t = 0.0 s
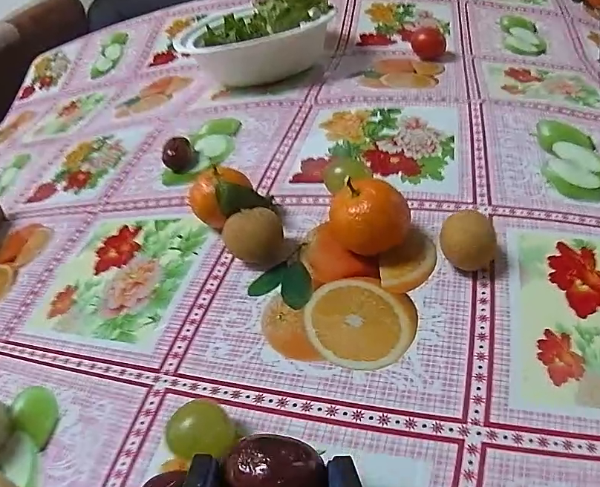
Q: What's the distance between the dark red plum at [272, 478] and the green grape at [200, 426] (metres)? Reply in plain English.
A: The segment joining the dark red plum at [272, 478] and the green grape at [200, 426] has a length of 0.048 metres.
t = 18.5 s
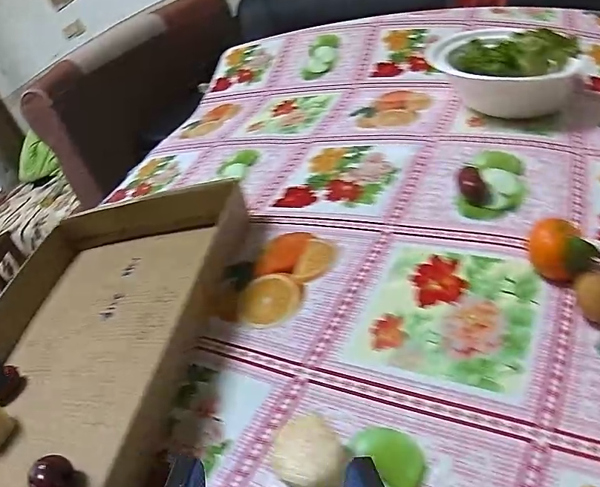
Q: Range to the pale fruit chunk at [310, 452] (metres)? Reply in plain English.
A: The camera sees the pale fruit chunk at [310, 452] at a depth of 0.160 metres.
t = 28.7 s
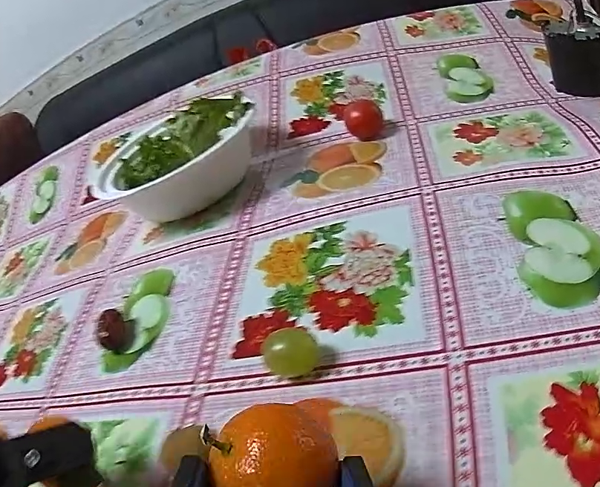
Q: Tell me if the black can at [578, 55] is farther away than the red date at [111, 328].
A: yes
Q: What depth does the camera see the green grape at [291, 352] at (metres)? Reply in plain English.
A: The depth at the green grape at [291, 352] is 0.192 metres.
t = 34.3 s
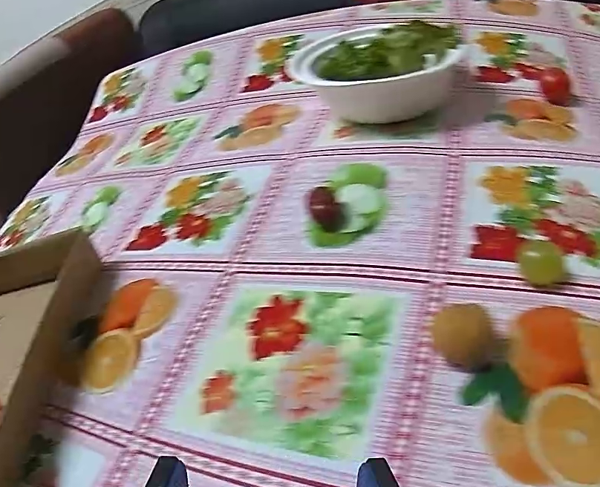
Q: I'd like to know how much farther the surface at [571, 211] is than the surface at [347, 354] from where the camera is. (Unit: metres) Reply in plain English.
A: Relative to the surface at [347, 354], the surface at [571, 211] is further back by 0.034 metres.
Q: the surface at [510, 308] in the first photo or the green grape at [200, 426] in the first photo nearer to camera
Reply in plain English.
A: Depth-wise, of the surface at [510, 308] in the first photo and the green grape at [200, 426] in the first photo, the nearer is the green grape at [200, 426] in the first photo.
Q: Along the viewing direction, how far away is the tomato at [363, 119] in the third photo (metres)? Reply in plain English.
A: The depth at the tomato at [363, 119] in the third photo is 0.354 metres.
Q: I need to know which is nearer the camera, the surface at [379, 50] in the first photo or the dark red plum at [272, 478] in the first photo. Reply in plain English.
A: Weighing the surface at [379, 50] in the first photo against the dark red plum at [272, 478] in the first photo for camera distance, the nearer is the dark red plum at [272, 478] in the first photo.
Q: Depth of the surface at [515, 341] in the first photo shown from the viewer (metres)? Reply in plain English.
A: Measured from the camera, the surface at [515, 341] in the first photo shown is 0.161 metres away.
